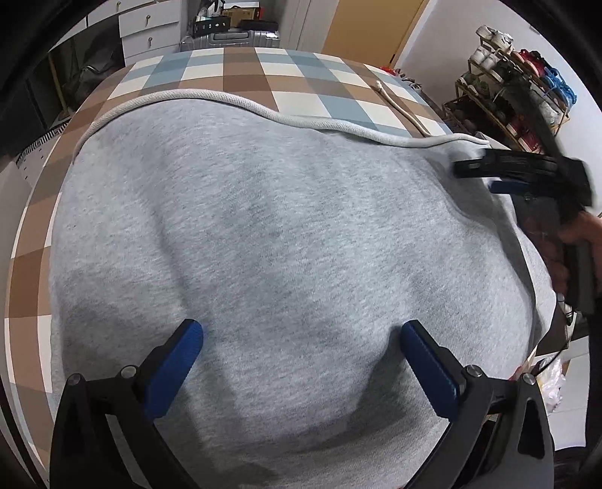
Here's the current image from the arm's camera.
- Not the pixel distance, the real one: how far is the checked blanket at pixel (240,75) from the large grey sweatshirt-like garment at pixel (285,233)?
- About 0.315 metres.
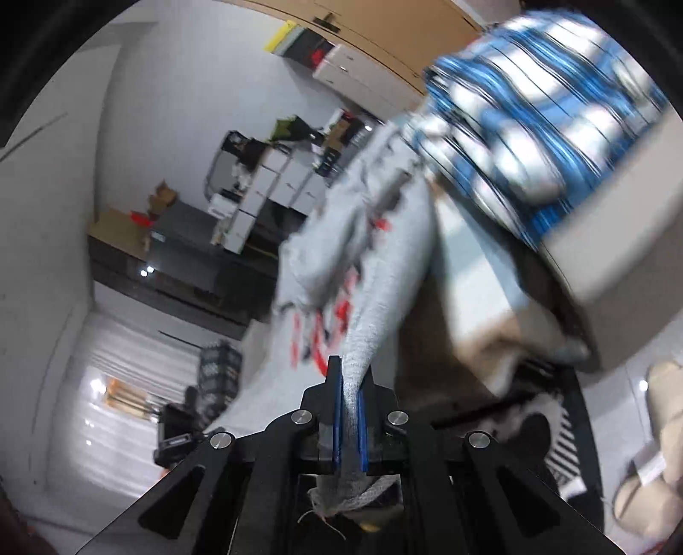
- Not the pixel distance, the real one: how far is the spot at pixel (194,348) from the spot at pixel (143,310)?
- About 0.777 metres.
